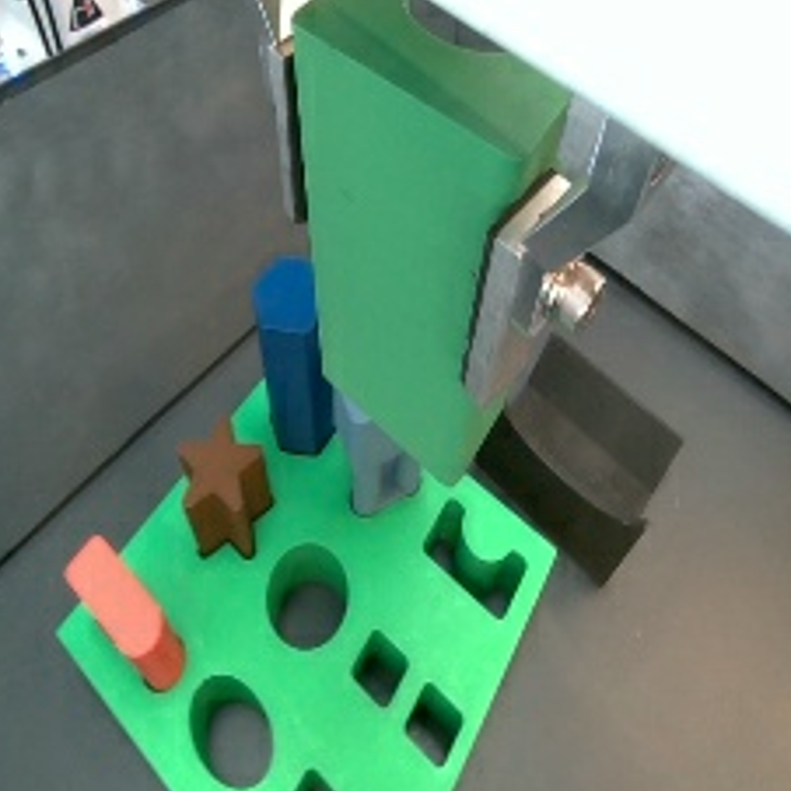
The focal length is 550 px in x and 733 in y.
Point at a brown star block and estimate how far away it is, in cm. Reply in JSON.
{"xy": [229, 488], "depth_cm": 32.6}
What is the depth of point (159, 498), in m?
0.434
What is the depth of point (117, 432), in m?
0.443
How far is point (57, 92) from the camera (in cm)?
41.1
